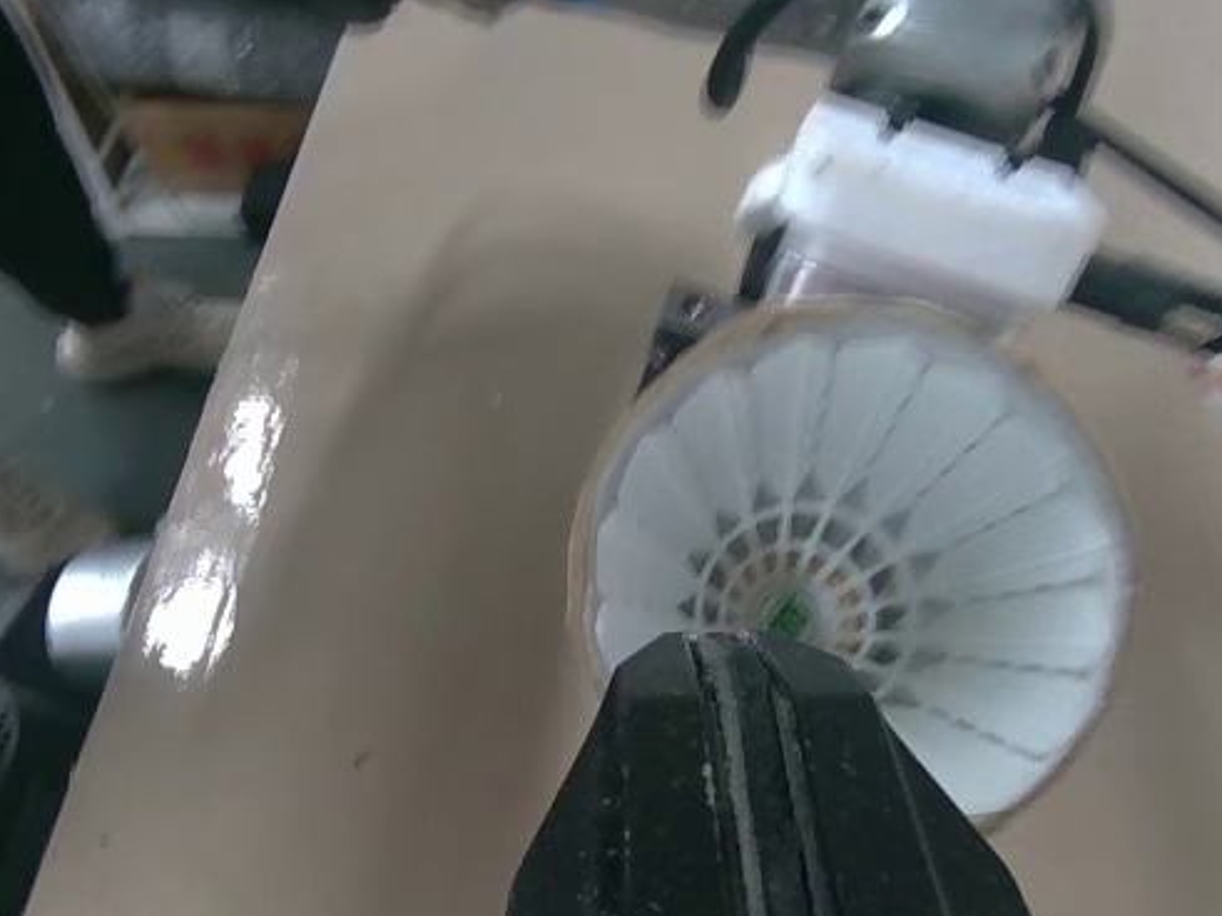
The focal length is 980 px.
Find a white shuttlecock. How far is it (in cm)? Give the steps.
Pixel: (849, 484)
Edge pixels: (614, 438), (1121, 631)
Span in pixels = √((1121 - 614)² + (631 - 438)²) = 542 px
Real span ≈ 7.6 cm
Distance from the camera = focal length × real span / span in pixels = 980 × 7.6 / 542 = 13.7 cm
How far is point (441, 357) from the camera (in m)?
0.330
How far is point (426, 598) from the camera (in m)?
0.280
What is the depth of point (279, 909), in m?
0.234
